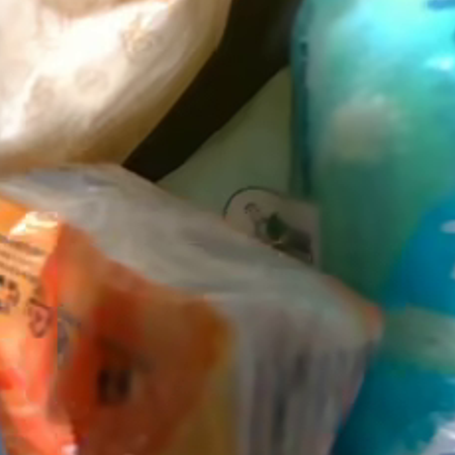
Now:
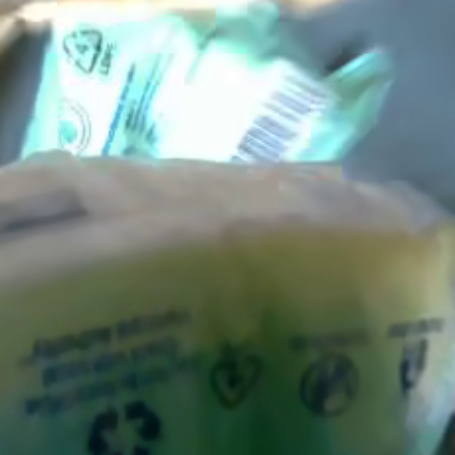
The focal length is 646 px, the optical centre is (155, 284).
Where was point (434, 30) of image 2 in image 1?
out of view
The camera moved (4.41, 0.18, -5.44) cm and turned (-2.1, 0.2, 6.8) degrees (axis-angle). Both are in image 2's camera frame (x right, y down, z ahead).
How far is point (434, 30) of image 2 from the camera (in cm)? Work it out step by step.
Match in image 1: out of view, so can't triangulate
Estimated depth: about 15.9 cm
